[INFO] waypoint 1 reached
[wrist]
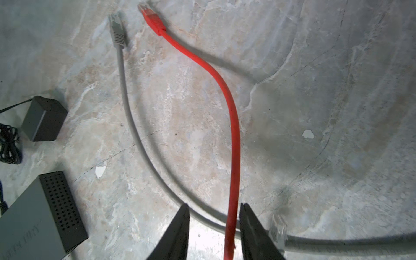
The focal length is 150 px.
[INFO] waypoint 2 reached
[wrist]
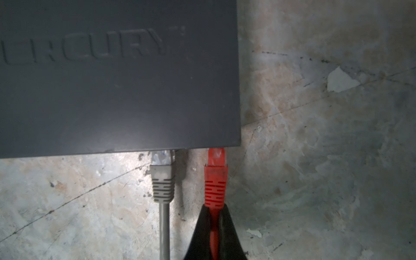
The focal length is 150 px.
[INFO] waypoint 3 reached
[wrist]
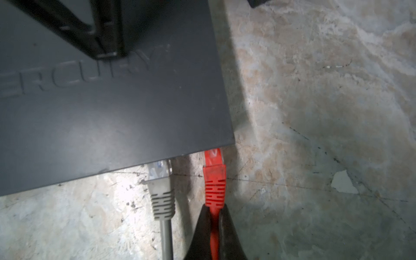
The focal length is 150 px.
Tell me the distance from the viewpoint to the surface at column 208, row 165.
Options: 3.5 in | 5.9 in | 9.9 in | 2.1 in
3.5 in
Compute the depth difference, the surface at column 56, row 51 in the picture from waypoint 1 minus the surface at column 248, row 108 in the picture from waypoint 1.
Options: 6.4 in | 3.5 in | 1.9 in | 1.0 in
3.5 in
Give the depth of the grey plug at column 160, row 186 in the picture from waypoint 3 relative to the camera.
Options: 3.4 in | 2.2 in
3.4 in
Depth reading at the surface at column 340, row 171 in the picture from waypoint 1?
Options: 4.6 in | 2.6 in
4.6 in
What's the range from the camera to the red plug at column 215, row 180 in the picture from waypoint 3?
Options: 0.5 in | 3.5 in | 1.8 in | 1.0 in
3.5 in
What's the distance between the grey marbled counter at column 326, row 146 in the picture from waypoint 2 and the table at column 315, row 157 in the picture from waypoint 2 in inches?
0.4 in
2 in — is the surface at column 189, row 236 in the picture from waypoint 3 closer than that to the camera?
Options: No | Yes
No
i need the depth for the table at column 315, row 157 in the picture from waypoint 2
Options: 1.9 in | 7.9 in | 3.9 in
3.9 in
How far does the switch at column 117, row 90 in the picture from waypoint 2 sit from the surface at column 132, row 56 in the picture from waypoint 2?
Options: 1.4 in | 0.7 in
0.7 in
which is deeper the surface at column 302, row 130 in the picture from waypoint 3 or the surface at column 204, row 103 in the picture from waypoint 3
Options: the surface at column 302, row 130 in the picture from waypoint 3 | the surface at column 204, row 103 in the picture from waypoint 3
the surface at column 302, row 130 in the picture from waypoint 3
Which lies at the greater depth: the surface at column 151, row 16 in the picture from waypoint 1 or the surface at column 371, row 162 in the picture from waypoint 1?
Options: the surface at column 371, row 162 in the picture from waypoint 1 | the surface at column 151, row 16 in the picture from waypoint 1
the surface at column 151, row 16 in the picture from waypoint 1
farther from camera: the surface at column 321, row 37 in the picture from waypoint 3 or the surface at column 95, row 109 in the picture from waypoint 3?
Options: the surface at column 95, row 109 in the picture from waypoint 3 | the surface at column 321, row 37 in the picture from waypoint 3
the surface at column 321, row 37 in the picture from waypoint 3
